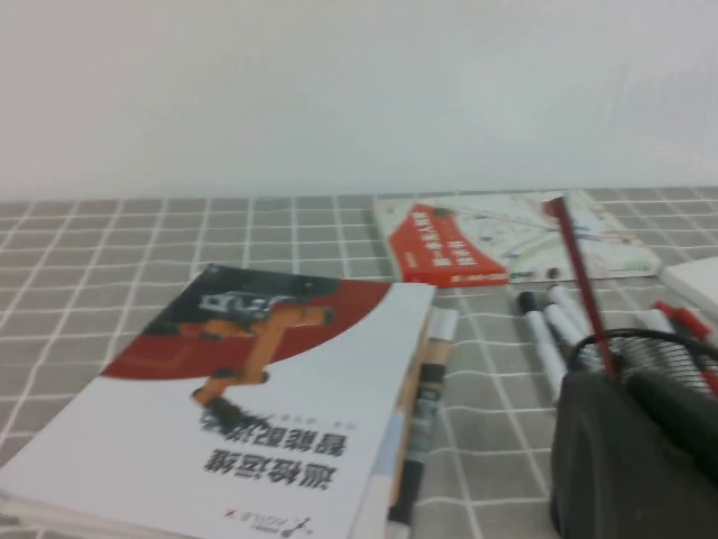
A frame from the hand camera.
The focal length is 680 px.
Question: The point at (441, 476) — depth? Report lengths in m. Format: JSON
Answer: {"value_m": 0.412}

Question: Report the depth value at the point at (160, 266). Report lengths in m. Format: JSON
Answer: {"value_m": 0.650}

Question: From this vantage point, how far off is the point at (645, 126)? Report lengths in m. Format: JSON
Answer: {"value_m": 0.801}

